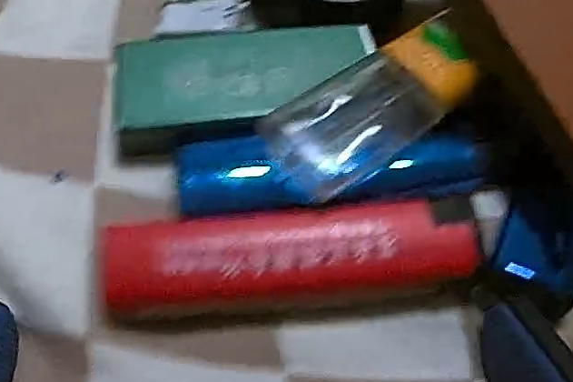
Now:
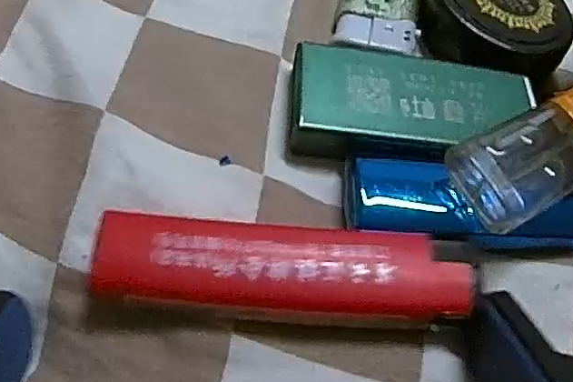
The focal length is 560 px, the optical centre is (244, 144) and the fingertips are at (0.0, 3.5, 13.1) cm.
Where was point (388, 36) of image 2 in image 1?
[208, 17]
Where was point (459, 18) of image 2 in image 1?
out of view
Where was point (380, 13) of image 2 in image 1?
out of view
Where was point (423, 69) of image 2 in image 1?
[244, 43]
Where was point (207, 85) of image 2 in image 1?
[41, 105]
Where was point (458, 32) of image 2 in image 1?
out of view
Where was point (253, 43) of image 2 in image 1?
[82, 54]
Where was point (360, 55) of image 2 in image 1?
[179, 42]
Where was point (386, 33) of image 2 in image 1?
[206, 14]
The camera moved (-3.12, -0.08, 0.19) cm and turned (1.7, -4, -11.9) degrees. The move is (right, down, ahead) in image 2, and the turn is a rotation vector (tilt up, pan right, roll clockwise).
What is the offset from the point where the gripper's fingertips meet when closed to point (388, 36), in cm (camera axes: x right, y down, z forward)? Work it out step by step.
Match in image 1: (208, 17)
Lens distortion: small
With the camera's turn undone = (208, 17) rotated by (-1.7, 4, 11.9) degrees = (272, 34)
Parallax in x = 272 - 388 = -116 px
Pixels from centre = 272 - 244 = 28 px
Depth = (focal length × move right - pixels from centre × move ahead) / parallax = (560 × (-3.12) - 28 × 0.19) / (-116) = (-1747.2 - 5.32) / (-116) = -1752.52 / (-116) = 15.1 cm
Right of the camera = (x - centre x) × depth / focal length = (388 - 244) × 15.1 / 560 = 3.9 cm
Down from the camera = (y - centre y) × depth / focal length = (36 - 144) × 15.1 / 560 = -2.9 cm
Offset = (right, down, depth) - fingertips = (3.9, -2.9, 15.1) - (0.0, 3.5, 13.1) = (3.9, -6.4, 2.0) cm
Between the fingers? no
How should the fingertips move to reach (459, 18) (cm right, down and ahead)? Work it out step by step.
Match in image 1: out of view, so can't triangulate
Depth by eye ≈ 14.2 cm
Right of the camera ≈ 5.9 cm
Down from the camera ≈ -3.4 cm
Offset = (right, down, depth) - fingertips = (5.9, -3.4, 14.2) - (0.0, 3.5, 13.1) = (5.9, -6.9, 1.1) cm
Between the fingers? no
